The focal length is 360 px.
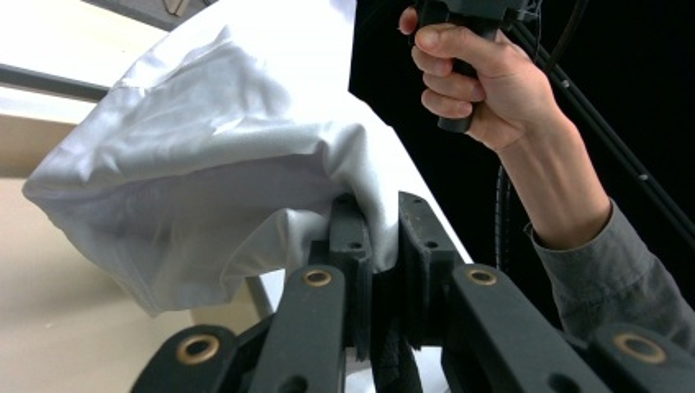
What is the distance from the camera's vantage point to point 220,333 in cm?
5.9

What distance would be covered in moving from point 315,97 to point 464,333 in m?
0.08

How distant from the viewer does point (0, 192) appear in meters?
0.24

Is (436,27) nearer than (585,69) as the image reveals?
Yes

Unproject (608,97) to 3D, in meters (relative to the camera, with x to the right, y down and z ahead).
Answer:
(0.762, -0.290, 1.029)

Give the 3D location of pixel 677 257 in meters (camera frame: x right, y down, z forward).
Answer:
(0.933, 0.173, 0.998)

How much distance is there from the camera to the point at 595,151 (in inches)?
41.74

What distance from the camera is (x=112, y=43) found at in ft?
1.39

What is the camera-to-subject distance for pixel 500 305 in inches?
2.45

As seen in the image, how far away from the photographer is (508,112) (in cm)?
26.1

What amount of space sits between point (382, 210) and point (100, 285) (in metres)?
0.25

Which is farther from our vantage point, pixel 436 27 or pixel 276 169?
pixel 436 27

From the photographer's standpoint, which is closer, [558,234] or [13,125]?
[13,125]

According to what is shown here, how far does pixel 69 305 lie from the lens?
23.3 cm

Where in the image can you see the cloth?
[213, 164]

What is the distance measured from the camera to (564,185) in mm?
296

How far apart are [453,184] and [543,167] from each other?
2.754 ft

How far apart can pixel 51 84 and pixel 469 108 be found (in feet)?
0.94
